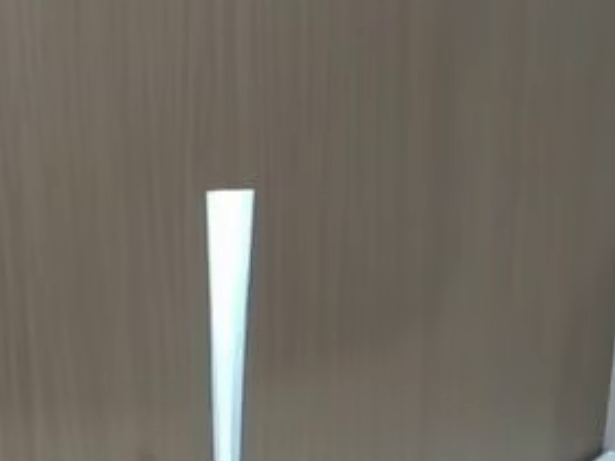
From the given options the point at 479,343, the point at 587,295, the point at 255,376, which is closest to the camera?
the point at 255,376

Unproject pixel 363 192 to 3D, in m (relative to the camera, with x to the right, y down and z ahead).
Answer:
(0.028, -0.019, 0.465)

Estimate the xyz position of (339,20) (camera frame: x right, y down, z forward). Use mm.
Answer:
(14, -99, 430)

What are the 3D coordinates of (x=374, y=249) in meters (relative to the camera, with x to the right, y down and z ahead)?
(0.035, 0.011, 0.480)

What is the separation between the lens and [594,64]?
0.632 m

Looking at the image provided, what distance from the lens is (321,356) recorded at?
0.464 metres

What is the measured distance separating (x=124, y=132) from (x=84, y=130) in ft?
0.063

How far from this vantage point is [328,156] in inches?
17.29

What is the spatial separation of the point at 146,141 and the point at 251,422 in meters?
0.157

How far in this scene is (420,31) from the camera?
47.8 centimetres

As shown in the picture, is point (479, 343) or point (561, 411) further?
point (561, 411)

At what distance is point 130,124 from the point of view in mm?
346

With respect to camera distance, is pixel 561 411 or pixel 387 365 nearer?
pixel 387 365

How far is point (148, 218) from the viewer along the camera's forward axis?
0.359m

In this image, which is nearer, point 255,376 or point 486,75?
point 255,376

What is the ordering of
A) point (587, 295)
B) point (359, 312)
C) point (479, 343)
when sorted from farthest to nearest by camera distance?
point (587, 295) > point (479, 343) > point (359, 312)

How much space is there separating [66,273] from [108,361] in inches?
1.78

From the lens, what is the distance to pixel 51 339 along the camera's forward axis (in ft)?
1.084

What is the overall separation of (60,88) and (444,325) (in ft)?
1.022

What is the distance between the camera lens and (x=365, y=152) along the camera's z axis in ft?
1.511

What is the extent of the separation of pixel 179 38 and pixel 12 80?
0.260ft

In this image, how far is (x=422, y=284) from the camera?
52.1 cm

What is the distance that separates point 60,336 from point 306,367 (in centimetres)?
15.8
